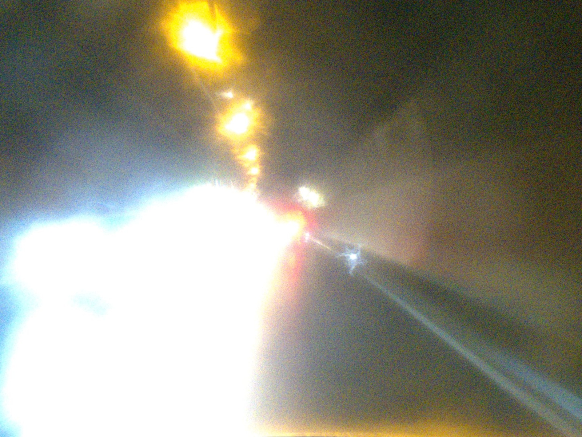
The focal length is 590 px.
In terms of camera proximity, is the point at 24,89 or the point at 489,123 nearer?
the point at 489,123

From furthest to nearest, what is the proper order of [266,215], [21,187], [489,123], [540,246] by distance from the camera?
1. [266,215]
2. [21,187]
3. [489,123]
4. [540,246]

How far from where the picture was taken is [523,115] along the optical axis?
906cm

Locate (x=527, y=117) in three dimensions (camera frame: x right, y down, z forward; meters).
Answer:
(3.71, -1.50, 9.11)

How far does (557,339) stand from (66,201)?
14755 millimetres

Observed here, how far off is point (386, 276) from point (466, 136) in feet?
12.9

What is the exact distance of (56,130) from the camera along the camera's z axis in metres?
16.3

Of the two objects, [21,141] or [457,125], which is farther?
[21,141]

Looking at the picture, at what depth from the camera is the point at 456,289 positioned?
1177 centimetres

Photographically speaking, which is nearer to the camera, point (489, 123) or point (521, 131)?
point (521, 131)

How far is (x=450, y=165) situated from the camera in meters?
13.7

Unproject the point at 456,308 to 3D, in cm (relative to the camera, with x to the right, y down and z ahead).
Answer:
(257, 133, 904)

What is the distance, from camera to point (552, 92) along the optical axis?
811cm

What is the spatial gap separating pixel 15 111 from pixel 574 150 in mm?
12069

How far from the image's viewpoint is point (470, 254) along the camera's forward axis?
38.6ft

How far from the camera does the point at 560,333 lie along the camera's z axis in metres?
7.25

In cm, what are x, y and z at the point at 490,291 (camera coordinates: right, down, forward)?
(359, 125, 1051)

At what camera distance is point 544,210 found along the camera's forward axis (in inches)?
336

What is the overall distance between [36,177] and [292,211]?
14845mm

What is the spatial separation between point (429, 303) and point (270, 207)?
63.5 feet

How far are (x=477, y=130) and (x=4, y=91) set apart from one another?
397 inches

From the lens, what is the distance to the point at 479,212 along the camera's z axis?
11.4 metres

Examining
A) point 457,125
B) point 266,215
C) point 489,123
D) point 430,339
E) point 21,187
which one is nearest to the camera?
point 430,339
